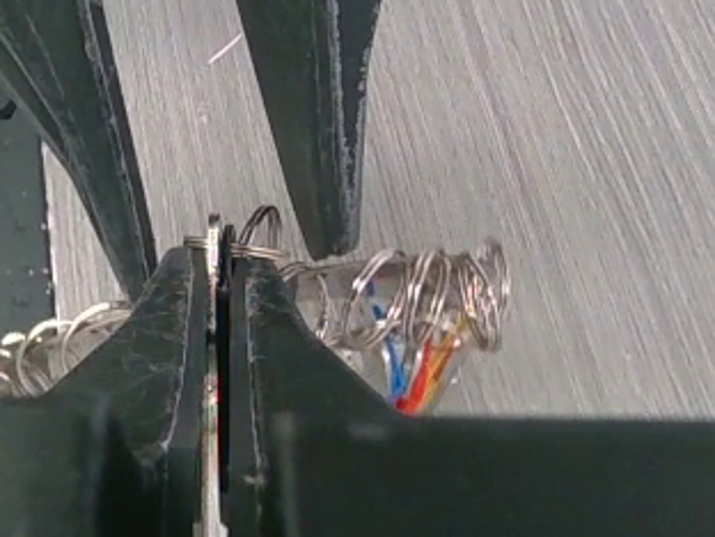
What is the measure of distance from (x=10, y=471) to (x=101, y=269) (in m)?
0.398

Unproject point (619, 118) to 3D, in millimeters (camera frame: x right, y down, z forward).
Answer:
(128, -75, 456)

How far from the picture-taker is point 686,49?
0.469m

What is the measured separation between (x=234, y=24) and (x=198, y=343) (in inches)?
15.25

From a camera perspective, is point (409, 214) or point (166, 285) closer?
point (166, 285)

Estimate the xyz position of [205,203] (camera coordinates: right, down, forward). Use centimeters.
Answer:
(-7.4, -3.2, 42.9)

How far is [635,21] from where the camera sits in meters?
0.472

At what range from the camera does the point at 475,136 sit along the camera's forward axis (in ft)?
1.469

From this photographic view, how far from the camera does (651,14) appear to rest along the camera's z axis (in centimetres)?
47.4

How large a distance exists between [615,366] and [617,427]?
15.65 inches

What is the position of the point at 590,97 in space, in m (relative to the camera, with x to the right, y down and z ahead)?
(0.115, -0.086, 0.458)

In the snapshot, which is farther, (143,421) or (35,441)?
(143,421)

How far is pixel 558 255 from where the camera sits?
17.03 inches

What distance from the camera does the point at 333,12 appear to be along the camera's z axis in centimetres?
13.9

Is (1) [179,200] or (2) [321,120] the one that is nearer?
(2) [321,120]

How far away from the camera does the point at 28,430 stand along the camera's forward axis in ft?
0.111

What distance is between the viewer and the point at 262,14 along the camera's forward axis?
0.531 ft

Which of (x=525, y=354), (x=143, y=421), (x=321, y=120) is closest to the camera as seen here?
(x=143, y=421)

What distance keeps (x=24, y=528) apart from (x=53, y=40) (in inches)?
4.11

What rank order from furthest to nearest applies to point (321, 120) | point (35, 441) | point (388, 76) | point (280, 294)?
1. point (388, 76)
2. point (321, 120)
3. point (280, 294)
4. point (35, 441)

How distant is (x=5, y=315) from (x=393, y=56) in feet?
0.755

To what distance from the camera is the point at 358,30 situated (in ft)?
0.469

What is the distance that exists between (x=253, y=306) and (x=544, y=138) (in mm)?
361
